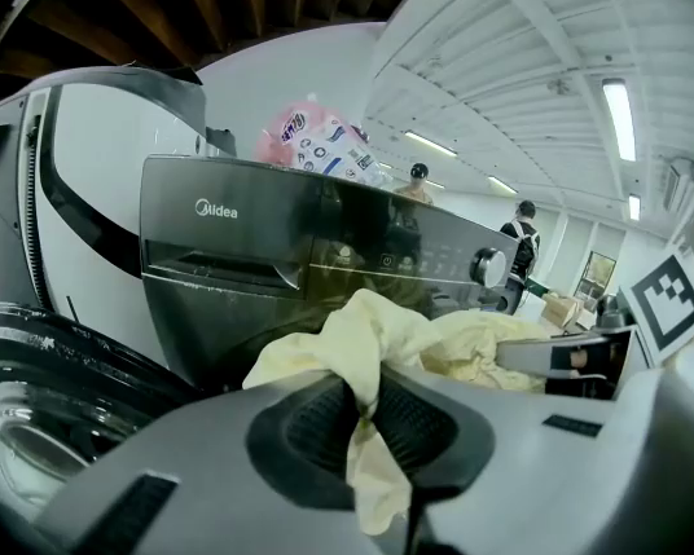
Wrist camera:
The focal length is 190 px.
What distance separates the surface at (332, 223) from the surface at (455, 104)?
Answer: I get 315.6 centimeters.
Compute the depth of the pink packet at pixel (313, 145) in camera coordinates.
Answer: 31.8 centimeters or so.
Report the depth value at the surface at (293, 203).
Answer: Its depth is about 17.8 centimeters.
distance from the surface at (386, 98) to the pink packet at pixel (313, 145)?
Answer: Roughly 320.9 centimeters in a straight line.
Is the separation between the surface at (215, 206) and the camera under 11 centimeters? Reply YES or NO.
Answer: NO.
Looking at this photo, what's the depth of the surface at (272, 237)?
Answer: It's about 18.6 centimeters away.
